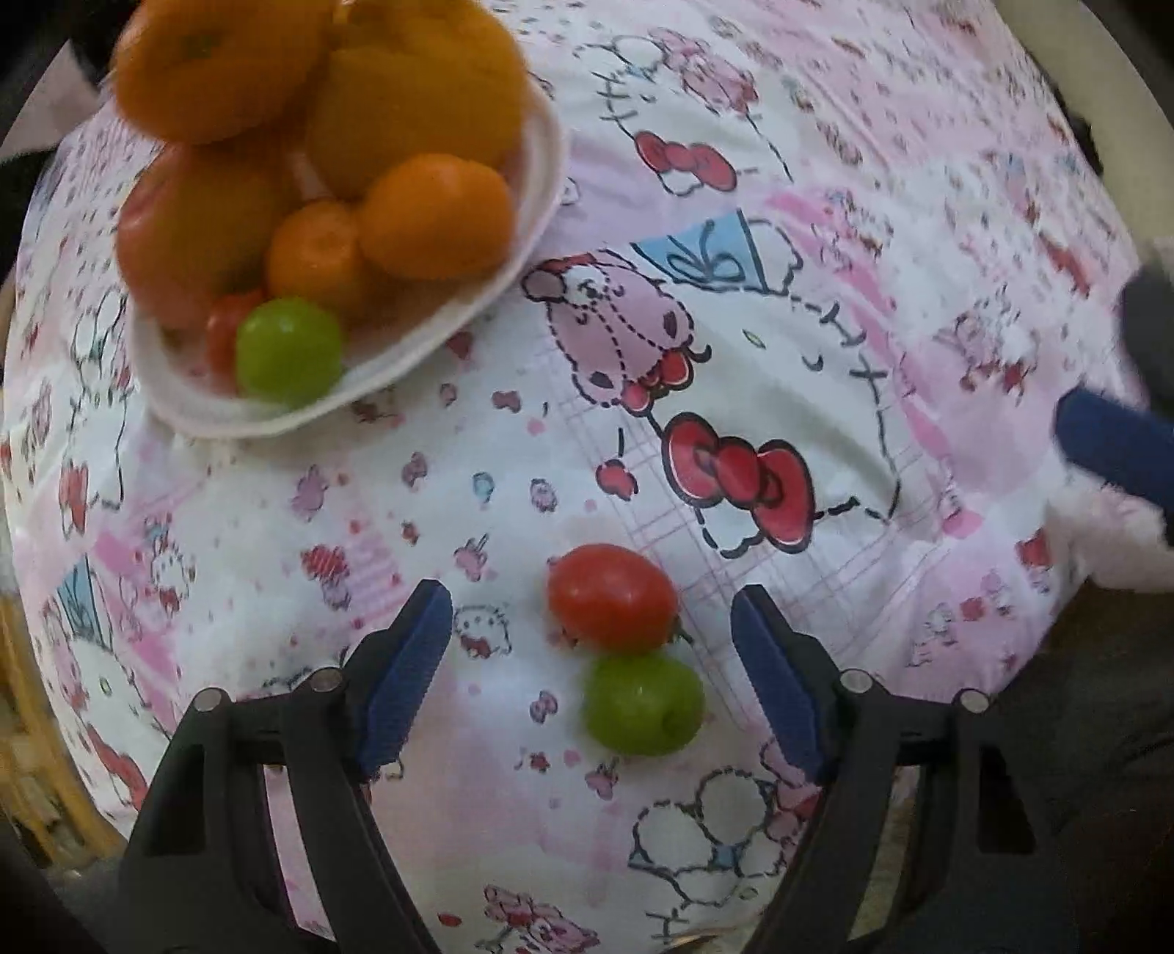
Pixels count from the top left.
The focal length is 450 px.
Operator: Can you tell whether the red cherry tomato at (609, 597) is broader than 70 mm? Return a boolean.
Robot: false
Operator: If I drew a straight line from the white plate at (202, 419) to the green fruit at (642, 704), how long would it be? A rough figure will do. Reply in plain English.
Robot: It comes to 158 mm.
